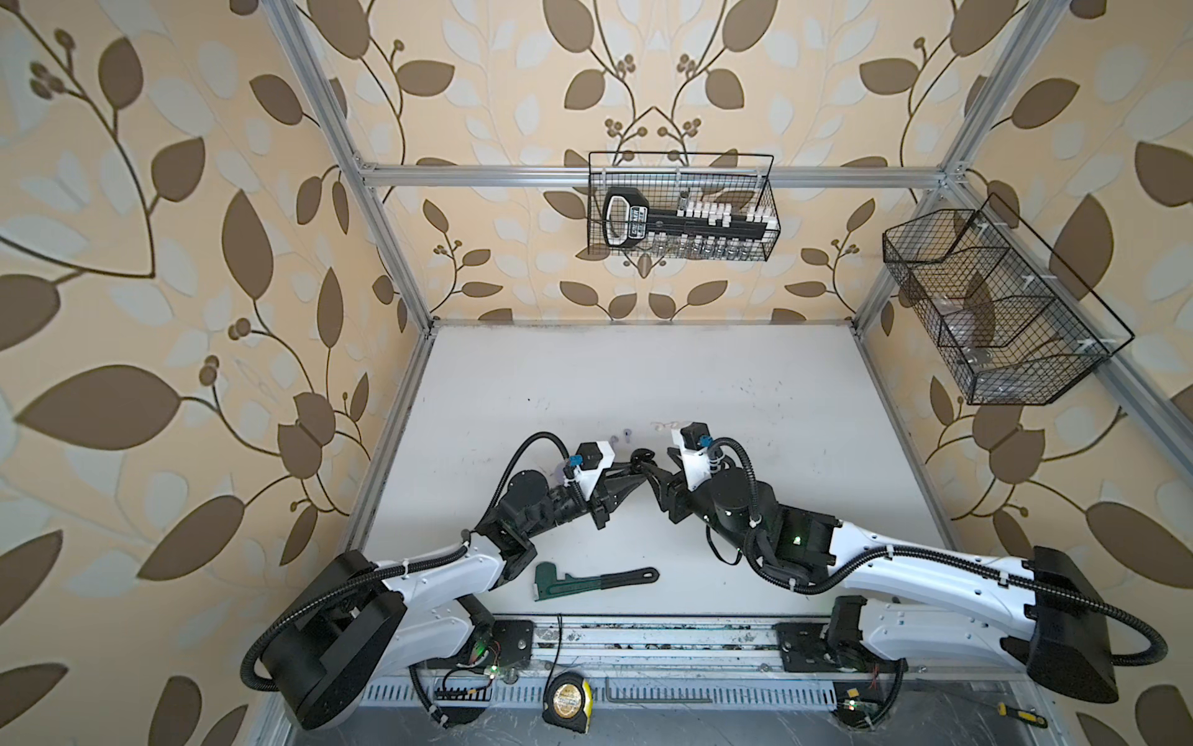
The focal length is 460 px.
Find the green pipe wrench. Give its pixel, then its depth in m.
(545, 585), 0.801 m
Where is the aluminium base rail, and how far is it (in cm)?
(658, 664), 74.3 cm
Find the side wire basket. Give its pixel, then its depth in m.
(981, 296), 0.816 m
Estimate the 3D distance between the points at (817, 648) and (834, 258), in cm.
83.2
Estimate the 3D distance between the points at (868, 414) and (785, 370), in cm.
20.8
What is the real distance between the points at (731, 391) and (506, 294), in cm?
62.1
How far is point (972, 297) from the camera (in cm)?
83.4
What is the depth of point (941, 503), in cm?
96.1
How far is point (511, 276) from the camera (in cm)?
114.7
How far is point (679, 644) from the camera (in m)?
0.76
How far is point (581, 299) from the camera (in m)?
1.20
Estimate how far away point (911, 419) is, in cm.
106.9
